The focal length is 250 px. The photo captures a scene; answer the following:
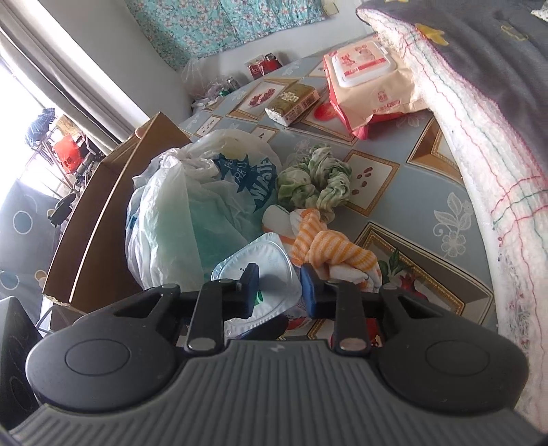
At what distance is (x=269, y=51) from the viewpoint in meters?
1.622

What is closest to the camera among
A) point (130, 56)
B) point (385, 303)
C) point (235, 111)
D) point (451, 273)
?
point (385, 303)

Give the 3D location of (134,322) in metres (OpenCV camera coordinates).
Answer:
(-0.041, 0.032, 0.060)

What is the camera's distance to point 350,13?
1.311 metres

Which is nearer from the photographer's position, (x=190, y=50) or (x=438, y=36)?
(x=438, y=36)

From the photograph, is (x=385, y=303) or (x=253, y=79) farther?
(x=253, y=79)

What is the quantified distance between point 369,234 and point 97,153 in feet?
6.763

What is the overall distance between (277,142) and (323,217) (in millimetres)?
181

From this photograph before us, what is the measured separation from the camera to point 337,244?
0.182 meters

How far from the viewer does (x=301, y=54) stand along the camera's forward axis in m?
1.623

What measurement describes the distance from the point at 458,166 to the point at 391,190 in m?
0.073

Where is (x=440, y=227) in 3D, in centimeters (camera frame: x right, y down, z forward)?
(13.7, 1.5, 18.4)

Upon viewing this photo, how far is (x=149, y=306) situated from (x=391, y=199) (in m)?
0.219

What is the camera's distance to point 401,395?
3.8 centimetres

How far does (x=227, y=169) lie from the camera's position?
0.268m

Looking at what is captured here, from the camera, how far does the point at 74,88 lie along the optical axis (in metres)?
1.131

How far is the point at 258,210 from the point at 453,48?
294mm

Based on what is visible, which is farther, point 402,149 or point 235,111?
point 235,111

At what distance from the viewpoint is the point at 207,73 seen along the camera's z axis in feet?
5.786

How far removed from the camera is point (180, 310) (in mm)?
84

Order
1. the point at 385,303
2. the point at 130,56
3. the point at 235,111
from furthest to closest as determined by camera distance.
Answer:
1. the point at 130,56
2. the point at 235,111
3. the point at 385,303

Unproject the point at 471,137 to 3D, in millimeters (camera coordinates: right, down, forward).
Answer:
(155, -57, 157)

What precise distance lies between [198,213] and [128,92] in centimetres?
159.0
